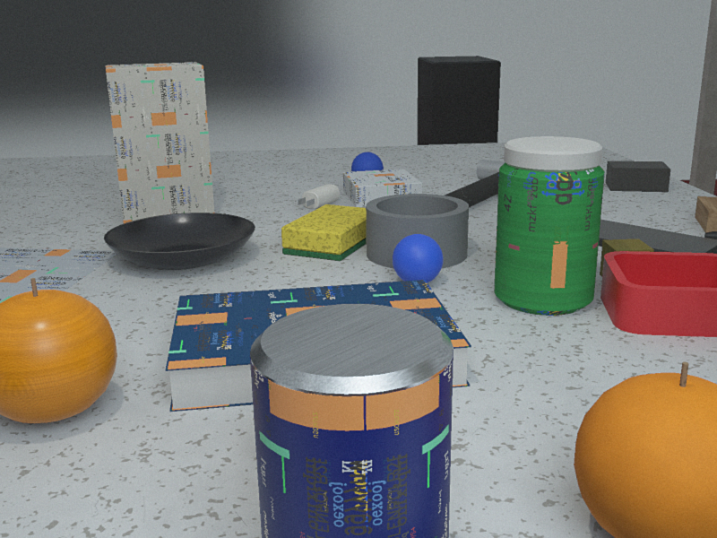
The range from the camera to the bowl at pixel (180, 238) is 30.6 inches.
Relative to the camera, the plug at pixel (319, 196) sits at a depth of 35.8 inches.
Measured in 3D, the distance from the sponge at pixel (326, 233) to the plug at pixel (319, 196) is 7.7 inches.
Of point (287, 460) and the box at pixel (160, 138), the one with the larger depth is the box at pixel (160, 138).
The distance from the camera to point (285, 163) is 46.8 inches.
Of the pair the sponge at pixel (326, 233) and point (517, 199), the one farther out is the sponge at pixel (326, 233).
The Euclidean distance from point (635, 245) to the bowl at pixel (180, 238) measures 16.9 inches.
